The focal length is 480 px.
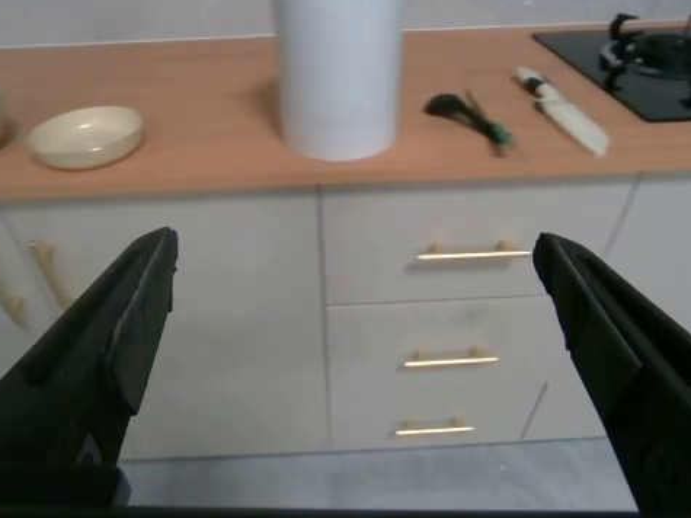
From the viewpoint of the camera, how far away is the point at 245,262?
613mm

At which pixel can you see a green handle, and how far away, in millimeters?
(469, 115), 599 millimeters

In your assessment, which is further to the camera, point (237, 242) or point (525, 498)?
point (525, 498)

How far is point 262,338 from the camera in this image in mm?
715

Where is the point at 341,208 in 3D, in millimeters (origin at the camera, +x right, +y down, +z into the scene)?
(-5, -59, 564)

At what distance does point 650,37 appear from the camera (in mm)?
783

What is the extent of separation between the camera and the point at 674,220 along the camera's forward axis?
24.29 inches

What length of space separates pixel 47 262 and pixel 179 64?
421mm

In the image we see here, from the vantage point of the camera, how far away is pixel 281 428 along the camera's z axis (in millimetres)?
886

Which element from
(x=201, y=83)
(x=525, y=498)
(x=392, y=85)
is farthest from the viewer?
(x=525, y=498)

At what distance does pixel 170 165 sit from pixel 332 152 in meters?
0.180

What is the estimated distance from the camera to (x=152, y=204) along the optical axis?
543mm

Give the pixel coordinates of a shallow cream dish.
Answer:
(86,137)

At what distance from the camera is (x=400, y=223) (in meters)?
0.585

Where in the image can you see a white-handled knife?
(560, 108)

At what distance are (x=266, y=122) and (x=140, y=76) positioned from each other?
1.024 ft

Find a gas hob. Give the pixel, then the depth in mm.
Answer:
[668,54], 738 mm

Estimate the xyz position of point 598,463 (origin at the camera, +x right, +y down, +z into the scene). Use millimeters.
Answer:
(531, 430, 1025)

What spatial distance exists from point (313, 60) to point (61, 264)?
41.4cm

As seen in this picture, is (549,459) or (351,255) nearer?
(351,255)

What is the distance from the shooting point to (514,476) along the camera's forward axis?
1006 mm
